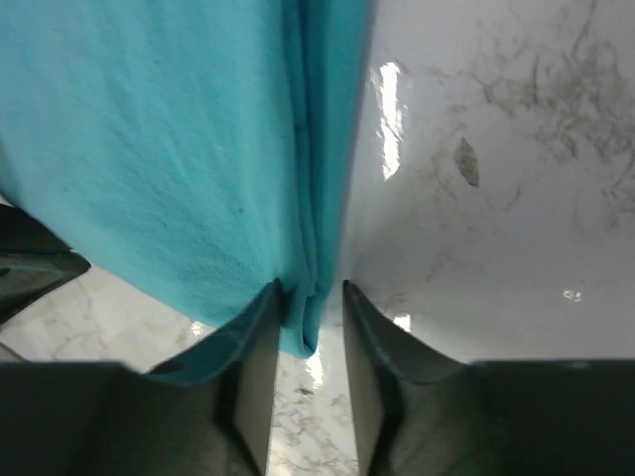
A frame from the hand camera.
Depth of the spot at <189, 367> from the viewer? Approximately 7.3 centimetres.
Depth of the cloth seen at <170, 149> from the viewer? Approximately 14.4 centimetres.
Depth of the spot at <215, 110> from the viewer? Approximately 12.7 centimetres.
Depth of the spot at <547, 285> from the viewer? Approximately 11.0 centimetres.
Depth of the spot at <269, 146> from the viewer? Approximately 12.0 centimetres.
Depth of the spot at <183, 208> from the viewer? Approximately 15.5 centimetres.
